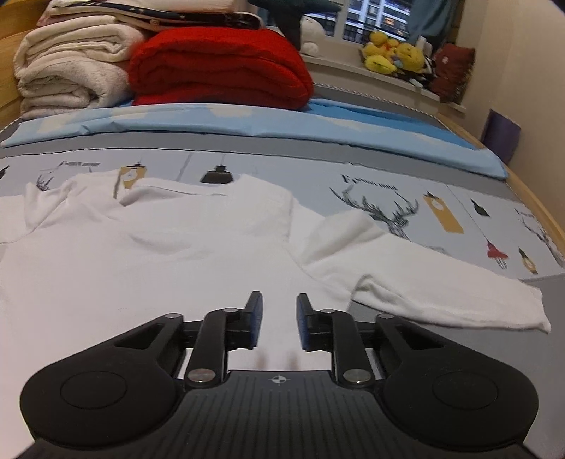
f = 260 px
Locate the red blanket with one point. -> (219, 67)
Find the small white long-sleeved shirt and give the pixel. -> (159, 261)
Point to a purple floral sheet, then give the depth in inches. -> There isn't a purple floral sheet in this view.
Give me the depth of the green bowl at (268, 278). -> No green bowl in view, so I can't say.
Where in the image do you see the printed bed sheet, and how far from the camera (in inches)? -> (317, 169), 20.1 in
